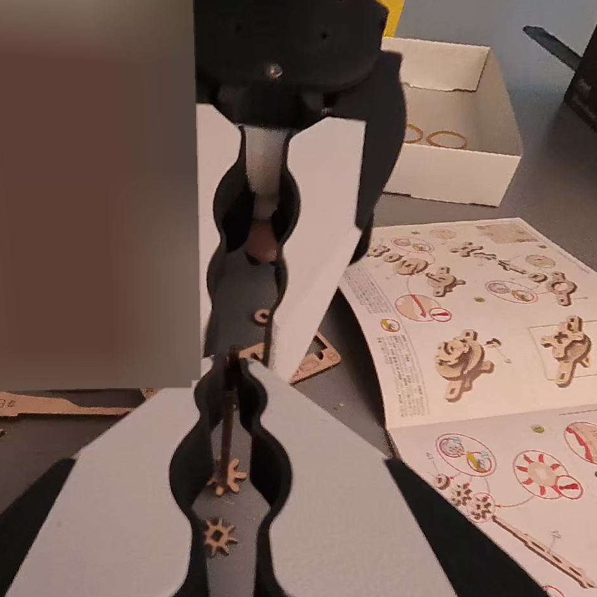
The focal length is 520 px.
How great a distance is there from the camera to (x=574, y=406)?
24.8 centimetres

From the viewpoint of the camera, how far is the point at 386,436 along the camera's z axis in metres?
0.224

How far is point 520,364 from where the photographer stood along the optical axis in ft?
0.815

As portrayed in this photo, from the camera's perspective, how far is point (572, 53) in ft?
1.994

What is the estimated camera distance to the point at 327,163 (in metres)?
0.187

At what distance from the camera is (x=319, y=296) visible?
0.552ft

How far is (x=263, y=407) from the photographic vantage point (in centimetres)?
10.8

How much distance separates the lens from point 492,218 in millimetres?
363
